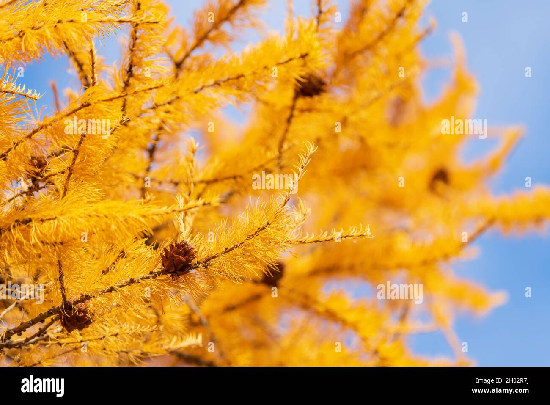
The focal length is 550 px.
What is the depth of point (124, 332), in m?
0.490
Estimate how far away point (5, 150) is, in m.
0.464
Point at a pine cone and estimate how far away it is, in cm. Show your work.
Pixel: (178, 258)
Endpoints: (168, 272), (188, 243)
Apparent size = √((188 - 168)² + (272 - 243)²) = 35 px
Physical size ≈ 2.7 cm
Depth = focal length · physical size / apparent size = 550 · 2.7 / 35 = 42.4 cm
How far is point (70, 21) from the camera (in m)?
0.445
